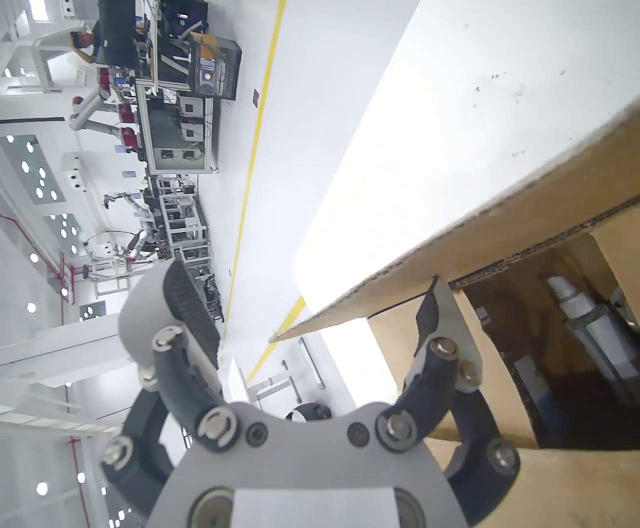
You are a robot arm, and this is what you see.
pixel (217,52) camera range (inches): 80.3
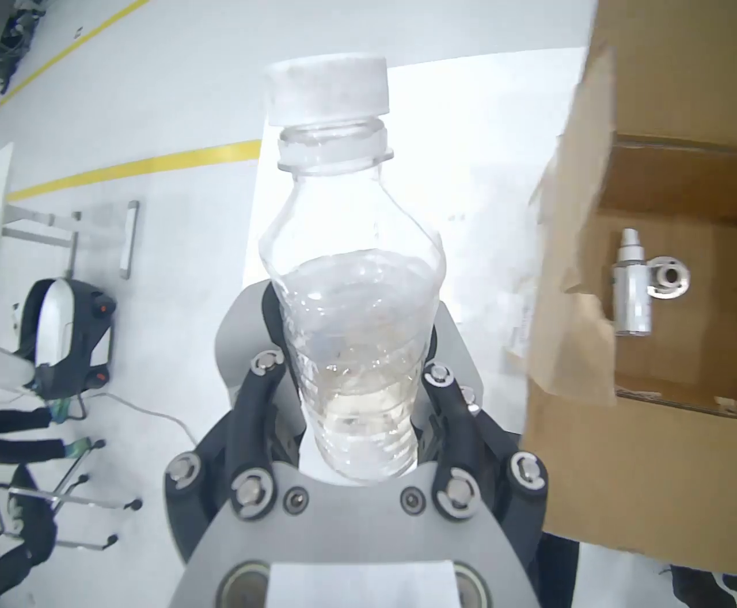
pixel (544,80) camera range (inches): 15.5
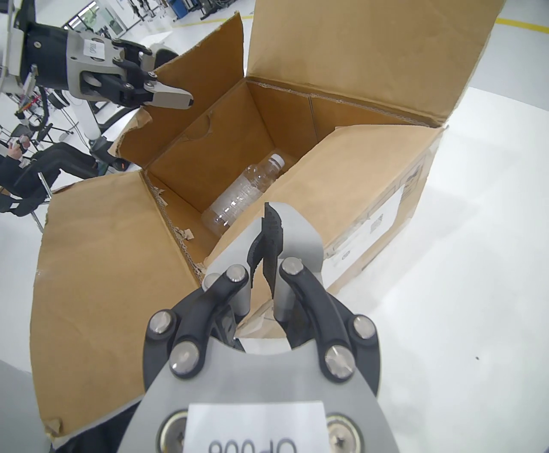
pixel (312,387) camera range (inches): 2.2
